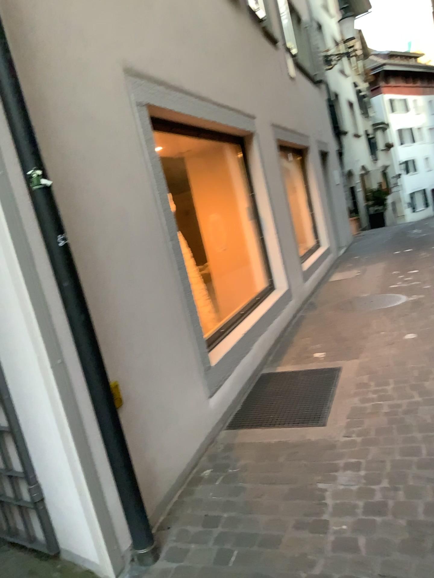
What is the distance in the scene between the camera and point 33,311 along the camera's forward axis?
179 cm

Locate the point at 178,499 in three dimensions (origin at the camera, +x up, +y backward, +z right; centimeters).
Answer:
(-107, -238, -18)

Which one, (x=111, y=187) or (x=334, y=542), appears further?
(x=111, y=187)

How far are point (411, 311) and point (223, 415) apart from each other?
2354 mm

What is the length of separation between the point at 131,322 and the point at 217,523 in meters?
0.98

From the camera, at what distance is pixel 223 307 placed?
375 centimetres

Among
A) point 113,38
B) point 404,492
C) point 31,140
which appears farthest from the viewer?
point 113,38

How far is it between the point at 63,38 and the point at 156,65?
94 centimetres

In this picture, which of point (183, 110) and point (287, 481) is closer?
point (287, 481)

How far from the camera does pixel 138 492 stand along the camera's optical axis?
2018 mm

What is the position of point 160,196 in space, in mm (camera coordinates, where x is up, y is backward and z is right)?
(494, -2768, -317)

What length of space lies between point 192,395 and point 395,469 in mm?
1130

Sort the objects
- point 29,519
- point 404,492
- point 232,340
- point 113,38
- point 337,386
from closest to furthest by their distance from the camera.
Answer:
1. point 404,492
2. point 29,519
3. point 113,38
4. point 337,386
5. point 232,340

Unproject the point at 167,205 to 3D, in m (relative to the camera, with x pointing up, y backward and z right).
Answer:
(0.46, -2.85, -0.29)

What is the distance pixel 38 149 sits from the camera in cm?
193

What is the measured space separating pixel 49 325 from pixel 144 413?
2.32ft

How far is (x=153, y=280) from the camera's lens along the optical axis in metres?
2.56

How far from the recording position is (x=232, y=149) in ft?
14.8

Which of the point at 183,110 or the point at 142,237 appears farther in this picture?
the point at 183,110

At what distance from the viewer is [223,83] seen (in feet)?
13.7

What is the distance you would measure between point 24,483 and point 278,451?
50.7 inches

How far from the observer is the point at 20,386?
2027 millimetres

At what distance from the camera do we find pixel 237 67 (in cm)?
458
